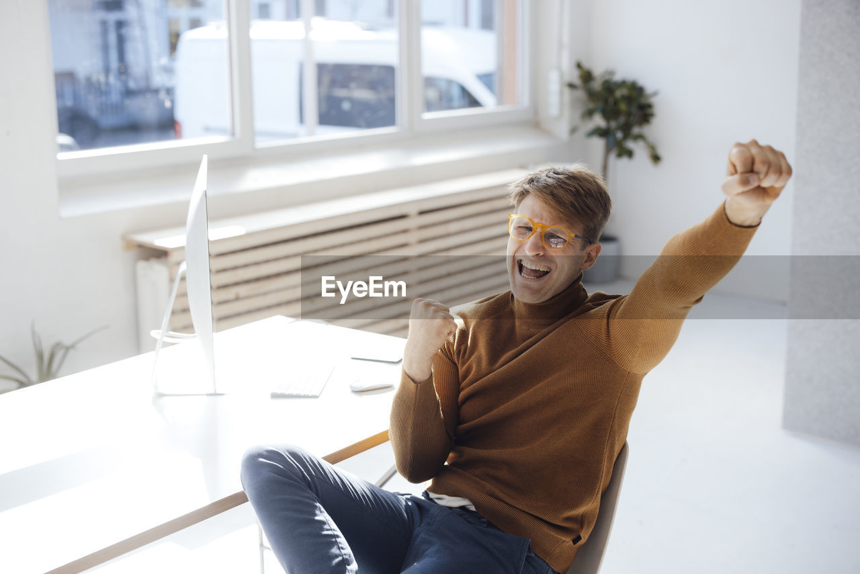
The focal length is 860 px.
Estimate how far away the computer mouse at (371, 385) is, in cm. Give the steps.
Endpoints: (349, 388), (392, 382)
Real size: about 9.6 cm
Apparent size = sqrt((392 - 349)^2 + (388 - 382)^2) = 43 px
Distance from the camera = focal length * real size / apparent size = 860 * 9.6 / 43 = 192.0 cm
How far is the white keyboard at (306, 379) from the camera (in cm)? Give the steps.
Endpoints: (270, 396), (334, 366)
Real size: about 15.9 cm
Apparent size = sqrt((334 - 270)^2 + (396 - 366)^2) = 71 px
Distance from the camera = focal length * real size / apparent size = 860 * 15.9 / 71 = 192.6 cm
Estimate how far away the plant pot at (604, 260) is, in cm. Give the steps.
Endpoints: (609, 234), (586, 284)
Real size: about 34.8 cm
Apparent size = sqrt((609 - 586)^2 + (284 - 234)^2) = 55 px
Distance from the camera = focal length * real size / apparent size = 860 * 34.8 / 55 = 544.1 cm
